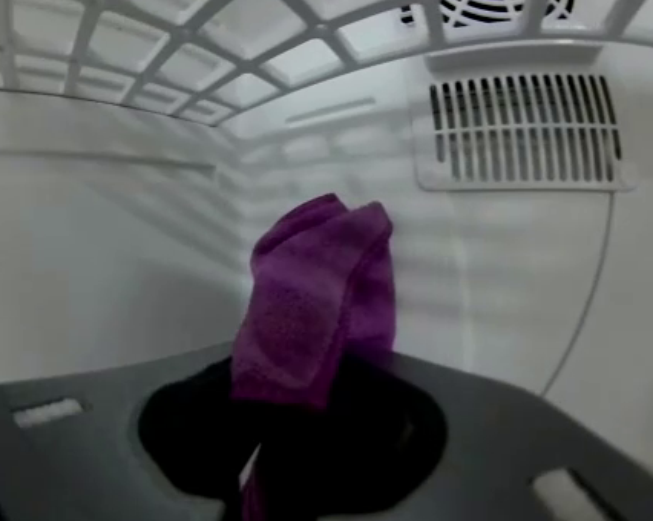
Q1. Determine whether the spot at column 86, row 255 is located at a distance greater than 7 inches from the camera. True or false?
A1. false

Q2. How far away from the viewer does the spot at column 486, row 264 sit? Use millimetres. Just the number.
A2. 96

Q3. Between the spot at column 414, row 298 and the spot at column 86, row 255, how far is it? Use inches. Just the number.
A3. 6.3

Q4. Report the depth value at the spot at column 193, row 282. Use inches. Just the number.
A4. 5.2

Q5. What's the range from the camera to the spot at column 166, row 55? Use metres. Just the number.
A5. 0.053

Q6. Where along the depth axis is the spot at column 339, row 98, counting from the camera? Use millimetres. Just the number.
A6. 110

